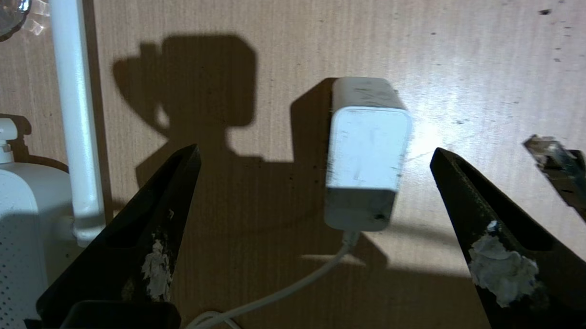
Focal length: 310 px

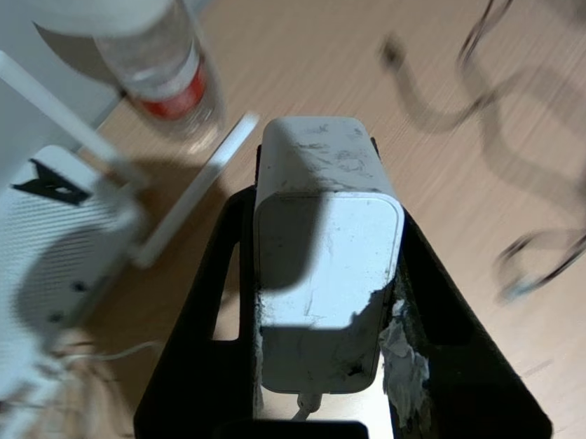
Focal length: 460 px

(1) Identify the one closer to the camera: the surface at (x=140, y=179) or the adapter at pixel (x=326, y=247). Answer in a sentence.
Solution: The adapter at pixel (x=326, y=247) is nearer the lens.
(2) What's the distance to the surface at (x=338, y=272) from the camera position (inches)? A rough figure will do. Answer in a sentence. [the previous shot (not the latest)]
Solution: I'd say 8 inches.
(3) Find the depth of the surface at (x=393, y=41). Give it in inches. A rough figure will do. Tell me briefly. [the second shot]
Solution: Estimated at 19 inches.
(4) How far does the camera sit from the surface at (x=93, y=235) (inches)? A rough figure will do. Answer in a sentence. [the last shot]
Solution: Its depth is about 16 inches.
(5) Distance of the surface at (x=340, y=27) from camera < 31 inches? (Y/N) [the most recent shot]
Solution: Y
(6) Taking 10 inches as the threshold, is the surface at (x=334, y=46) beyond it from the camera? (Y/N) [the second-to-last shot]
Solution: N
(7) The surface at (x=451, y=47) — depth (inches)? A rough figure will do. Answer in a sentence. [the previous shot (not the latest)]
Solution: It's roughly 6 inches from the lens.
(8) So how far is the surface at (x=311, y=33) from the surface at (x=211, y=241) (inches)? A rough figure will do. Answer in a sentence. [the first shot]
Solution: I'd say 5 inches.
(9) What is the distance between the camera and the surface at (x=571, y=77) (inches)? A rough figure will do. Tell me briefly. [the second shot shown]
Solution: Around 18 inches.
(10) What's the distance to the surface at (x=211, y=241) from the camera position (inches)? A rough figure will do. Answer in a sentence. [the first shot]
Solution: The depth is 8 inches.
